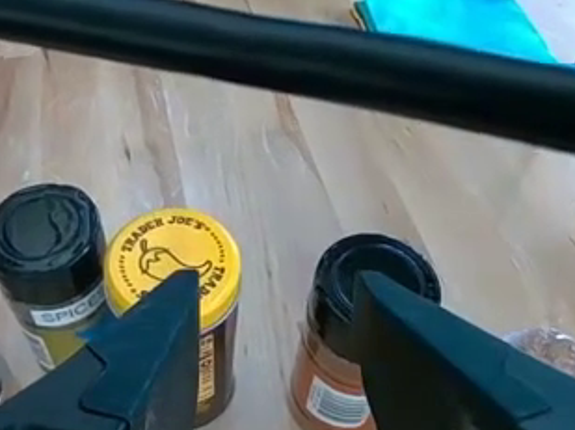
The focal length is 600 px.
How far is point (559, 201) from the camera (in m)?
0.376
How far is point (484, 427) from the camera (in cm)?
6.2
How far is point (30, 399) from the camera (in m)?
0.062
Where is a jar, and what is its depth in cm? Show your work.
Pixel: (45, 235)
Edge pixels: (6, 294), (104, 245)
Size in pixels = sqrt((104 - 6)**2 + (294 - 245)**2) = 110 px
True size ~ 4.1 cm
Distance = focal length * true size / size in pixels = 600 * 4.1 / 110 = 22.4 cm
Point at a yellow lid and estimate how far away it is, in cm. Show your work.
Pixel: (172, 239)
Edge pixels: (107, 253), (239, 276)
Size in pixels = sqrt((239 - 107)**2 + (276 - 253)**2) = 134 px
True size ~ 4.7 cm
Distance = focal length * true size / size in pixels = 600 * 4.7 / 134 = 21.0 cm
